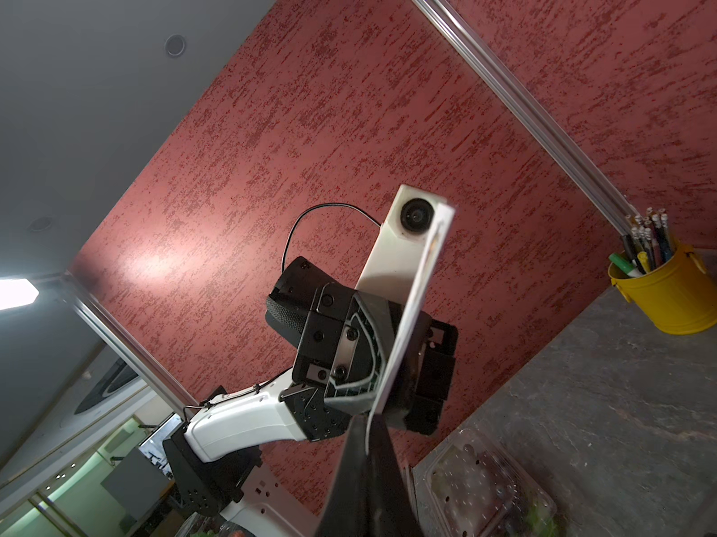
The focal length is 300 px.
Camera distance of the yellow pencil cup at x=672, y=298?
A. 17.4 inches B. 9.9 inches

A

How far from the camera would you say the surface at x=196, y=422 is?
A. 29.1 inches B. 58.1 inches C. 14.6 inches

C

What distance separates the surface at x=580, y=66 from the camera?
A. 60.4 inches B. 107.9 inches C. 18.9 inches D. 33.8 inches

C

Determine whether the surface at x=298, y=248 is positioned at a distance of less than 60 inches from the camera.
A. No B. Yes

B

